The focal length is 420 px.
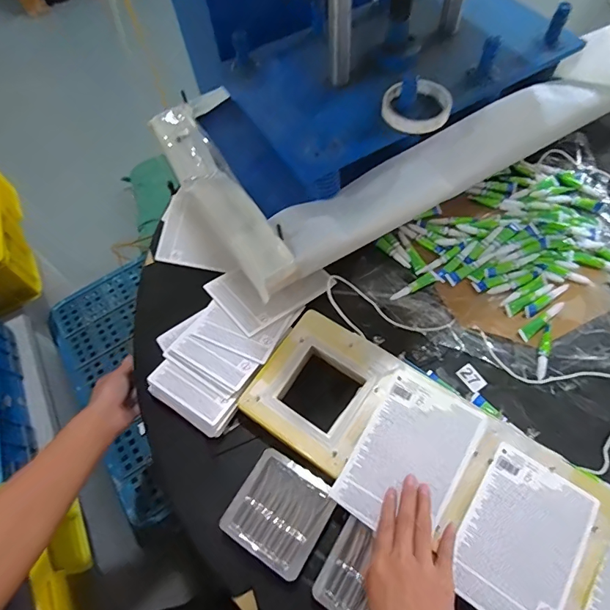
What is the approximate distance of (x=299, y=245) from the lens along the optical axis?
571 millimetres

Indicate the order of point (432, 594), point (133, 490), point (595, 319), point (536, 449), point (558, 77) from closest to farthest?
point (432, 594)
point (536, 449)
point (595, 319)
point (558, 77)
point (133, 490)

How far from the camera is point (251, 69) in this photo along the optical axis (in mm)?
645

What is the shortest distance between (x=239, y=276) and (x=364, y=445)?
305mm

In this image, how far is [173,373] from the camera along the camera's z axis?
1.860ft

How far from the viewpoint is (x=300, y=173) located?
56.1 cm

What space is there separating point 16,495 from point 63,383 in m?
0.599

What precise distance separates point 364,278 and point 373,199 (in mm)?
124

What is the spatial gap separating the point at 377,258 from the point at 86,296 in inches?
30.29

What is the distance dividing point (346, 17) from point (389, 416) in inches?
19.71

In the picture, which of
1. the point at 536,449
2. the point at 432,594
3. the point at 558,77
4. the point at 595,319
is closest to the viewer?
the point at 432,594

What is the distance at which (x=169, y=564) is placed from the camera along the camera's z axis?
94.6cm

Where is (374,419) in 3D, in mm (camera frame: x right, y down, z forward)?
(82, 137, 505)

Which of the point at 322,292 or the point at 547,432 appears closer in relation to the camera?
the point at 547,432

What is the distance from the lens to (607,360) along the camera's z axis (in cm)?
57.8

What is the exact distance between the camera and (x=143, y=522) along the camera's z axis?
2.686 ft

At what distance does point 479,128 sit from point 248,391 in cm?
48.7

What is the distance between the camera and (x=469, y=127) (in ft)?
1.963

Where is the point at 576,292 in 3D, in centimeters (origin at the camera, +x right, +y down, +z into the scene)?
(39.2, -1.9, 61.2)

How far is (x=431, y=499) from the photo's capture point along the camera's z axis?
1.516 feet

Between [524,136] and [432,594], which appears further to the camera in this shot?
[524,136]

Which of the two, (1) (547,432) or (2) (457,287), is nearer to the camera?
(1) (547,432)

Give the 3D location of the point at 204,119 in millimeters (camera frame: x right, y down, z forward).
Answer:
(-165, -306, 701)
